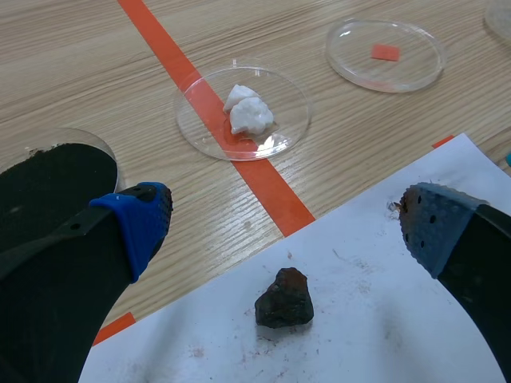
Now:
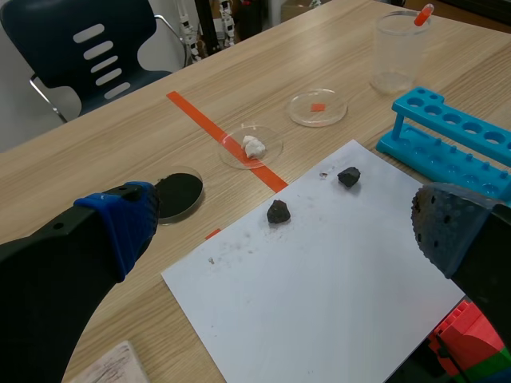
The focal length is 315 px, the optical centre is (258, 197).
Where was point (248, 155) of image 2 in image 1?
[235, 129]
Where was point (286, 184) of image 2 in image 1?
[310, 217]
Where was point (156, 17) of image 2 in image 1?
out of view
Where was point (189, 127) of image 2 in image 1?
[131, 49]
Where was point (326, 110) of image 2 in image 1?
[402, 61]
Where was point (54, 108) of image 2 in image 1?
out of view
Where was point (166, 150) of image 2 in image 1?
[71, 88]
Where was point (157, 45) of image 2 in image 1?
out of view
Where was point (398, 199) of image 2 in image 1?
out of view
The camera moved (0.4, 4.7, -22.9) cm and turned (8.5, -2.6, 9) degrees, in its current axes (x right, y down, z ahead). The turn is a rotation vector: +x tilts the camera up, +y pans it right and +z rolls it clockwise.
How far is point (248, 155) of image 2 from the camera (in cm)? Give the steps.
In image 1: (235, 129)
Lens distortion: small
Corrected for the turn = (235, 129) rotated by (-8.5, 2.6, -9) degrees = (243, 180)
Shift in y = 180 − 155 = 25 px
Pixels from centre = 180 − 197 = -17 px
Depth = (focal length × move down − pixels from centre × move ahead) / shift = (315 × 4.7 − (-17) × (-22.9)) / 25 = (1480.5 − 389.3) / 25 = 1091.2 / 25 = 43.6 cm
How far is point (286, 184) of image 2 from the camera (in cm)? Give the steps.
In image 1: (310, 217)
Lens distortion: small
Corrected for the turn = (310, 217) rotated by (-8.5, 2.6, -9) degrees = (332, 255)
Shift in y = 255 − 184 = 71 px
Pixels from centre = 255 − 197 = 58 px
Depth = (focal length × move down − pixels from centre × move ahead) / shift = (315 × 4.7 − 58 × (-22.9)) / 71 = (1480.5 − (-1328.2)) / 71 = 2808.7 / 71 = 39.6 cm
